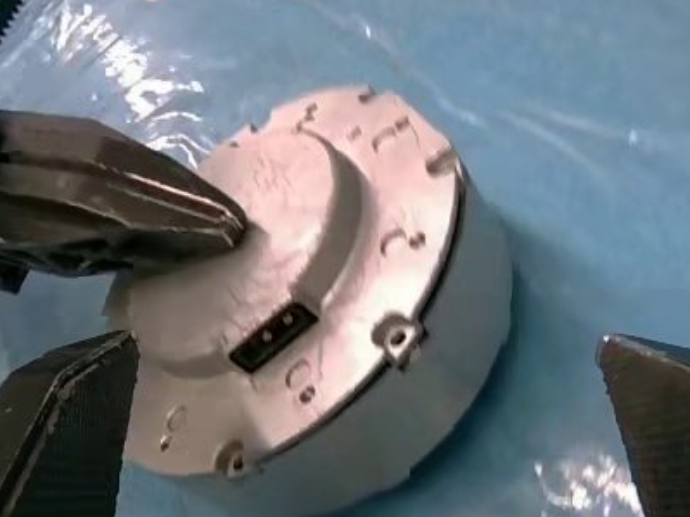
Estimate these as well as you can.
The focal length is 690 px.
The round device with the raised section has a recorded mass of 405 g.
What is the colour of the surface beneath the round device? Light blue
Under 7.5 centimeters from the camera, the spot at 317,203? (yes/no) no
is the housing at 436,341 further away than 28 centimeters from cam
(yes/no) no
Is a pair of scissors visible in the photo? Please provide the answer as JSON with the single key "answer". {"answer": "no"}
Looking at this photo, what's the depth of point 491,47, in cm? 20.6
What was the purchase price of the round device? The photo cannot show this.
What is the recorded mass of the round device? 405 g
